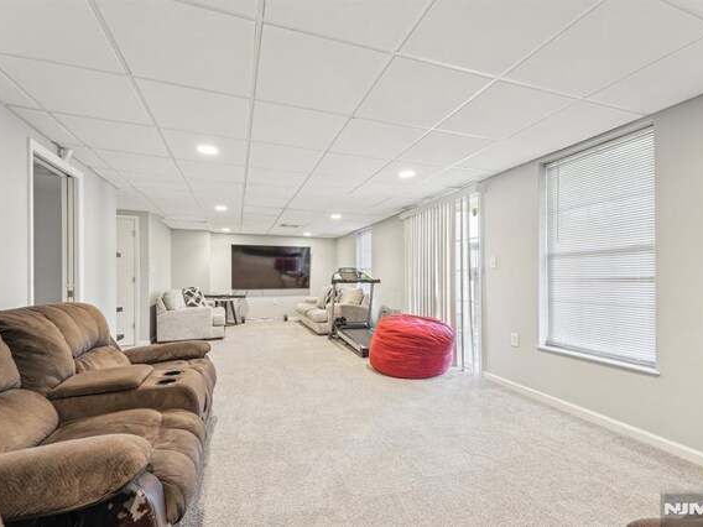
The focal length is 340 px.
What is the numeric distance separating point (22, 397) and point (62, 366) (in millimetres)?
274

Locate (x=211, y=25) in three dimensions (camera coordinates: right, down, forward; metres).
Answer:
(-0.61, -1.03, 1.45)

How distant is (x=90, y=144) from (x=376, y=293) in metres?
5.07

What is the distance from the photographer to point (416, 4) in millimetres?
1365

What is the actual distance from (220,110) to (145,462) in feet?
6.55

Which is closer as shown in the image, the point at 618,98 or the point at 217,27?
the point at 217,27

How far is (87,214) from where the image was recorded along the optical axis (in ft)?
10.8

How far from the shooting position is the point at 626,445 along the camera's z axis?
2324 mm

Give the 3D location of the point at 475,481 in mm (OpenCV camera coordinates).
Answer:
(682, 1203, 1886)

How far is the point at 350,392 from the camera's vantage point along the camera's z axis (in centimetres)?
332

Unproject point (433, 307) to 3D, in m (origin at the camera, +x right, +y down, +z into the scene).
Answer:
(1.15, 0.62, 4.82)

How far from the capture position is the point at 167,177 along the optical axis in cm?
364

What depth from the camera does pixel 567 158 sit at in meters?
3.02

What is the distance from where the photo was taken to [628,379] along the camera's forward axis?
2480 mm

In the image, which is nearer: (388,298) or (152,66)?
(152,66)

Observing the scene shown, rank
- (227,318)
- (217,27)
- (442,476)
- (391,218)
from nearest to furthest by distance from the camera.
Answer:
(217,27)
(442,476)
(391,218)
(227,318)

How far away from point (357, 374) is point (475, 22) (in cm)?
345

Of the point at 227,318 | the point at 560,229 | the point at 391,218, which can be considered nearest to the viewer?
the point at 560,229

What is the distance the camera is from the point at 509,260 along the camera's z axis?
3540 millimetres

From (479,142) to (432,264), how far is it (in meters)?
2.28

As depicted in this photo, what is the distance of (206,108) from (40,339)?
5.22 ft

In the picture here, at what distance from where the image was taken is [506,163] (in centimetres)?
332

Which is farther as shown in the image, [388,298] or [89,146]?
[388,298]
